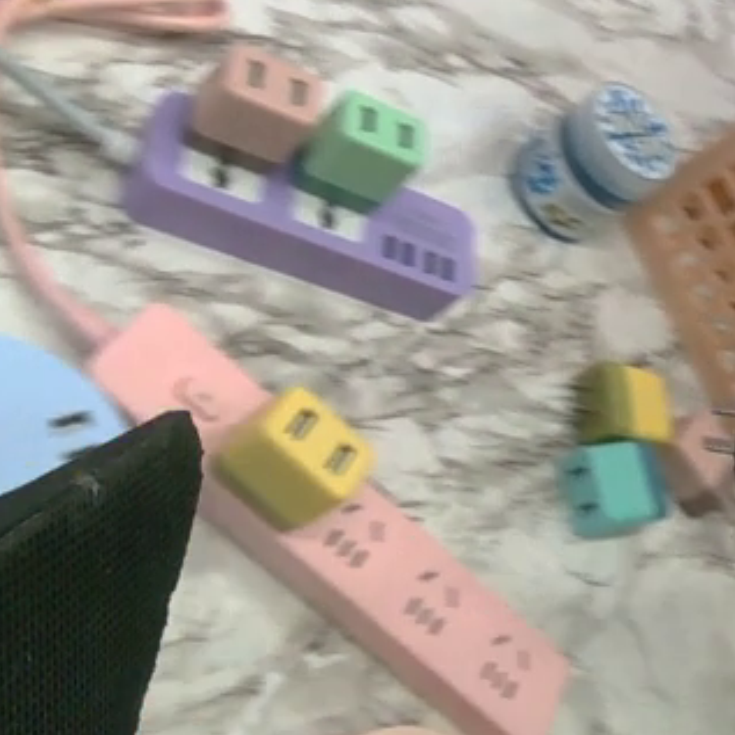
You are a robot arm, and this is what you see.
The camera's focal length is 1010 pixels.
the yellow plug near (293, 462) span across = 4.1 centimeters.
